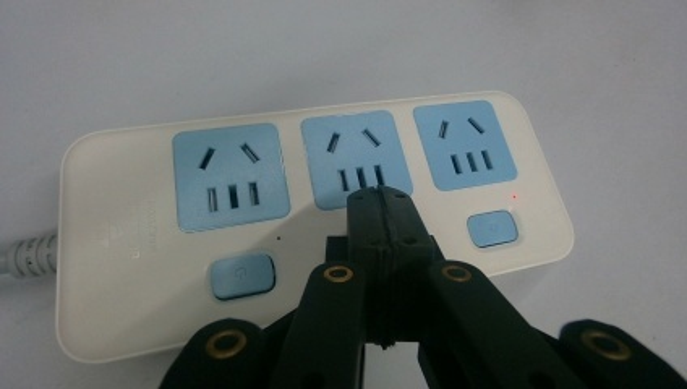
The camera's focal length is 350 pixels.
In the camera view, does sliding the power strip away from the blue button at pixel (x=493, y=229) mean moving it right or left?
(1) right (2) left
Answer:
2
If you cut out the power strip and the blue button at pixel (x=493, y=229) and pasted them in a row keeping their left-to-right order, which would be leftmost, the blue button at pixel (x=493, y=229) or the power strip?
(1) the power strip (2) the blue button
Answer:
1
